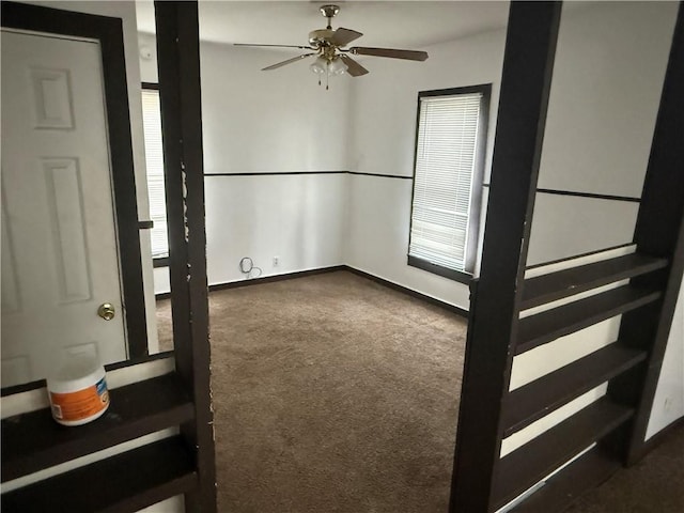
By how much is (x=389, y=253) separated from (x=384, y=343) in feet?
5.02

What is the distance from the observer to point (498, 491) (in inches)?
62.6

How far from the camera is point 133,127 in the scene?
1.83 m

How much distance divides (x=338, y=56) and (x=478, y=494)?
2575 mm

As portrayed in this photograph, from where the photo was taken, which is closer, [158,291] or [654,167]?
[654,167]

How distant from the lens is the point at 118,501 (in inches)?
38.4

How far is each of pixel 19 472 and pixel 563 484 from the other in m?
2.17

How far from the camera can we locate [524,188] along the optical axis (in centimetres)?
125

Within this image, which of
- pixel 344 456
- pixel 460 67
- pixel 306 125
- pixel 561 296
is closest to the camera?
pixel 561 296

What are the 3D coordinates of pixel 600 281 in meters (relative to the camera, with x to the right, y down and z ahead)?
(0.94, 0.09, 1.65)

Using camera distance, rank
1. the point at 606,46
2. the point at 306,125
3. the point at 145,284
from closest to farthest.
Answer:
the point at 145,284, the point at 606,46, the point at 306,125

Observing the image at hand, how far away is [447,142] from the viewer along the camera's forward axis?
413 centimetres

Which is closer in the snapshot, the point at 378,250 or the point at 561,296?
the point at 561,296

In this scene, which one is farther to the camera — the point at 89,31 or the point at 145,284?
the point at 145,284

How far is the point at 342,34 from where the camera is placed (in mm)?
2633

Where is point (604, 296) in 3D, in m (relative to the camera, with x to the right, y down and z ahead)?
(1.13, 0.17, 1.94)

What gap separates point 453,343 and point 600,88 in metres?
2.11

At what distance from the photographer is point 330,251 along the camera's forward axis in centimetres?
554

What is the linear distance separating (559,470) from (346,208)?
382cm

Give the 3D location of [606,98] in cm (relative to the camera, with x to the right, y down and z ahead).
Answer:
(171, -102, 293)

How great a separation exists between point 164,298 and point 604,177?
3713 mm

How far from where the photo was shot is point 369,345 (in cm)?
363

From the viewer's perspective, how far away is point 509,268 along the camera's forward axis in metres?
1.33
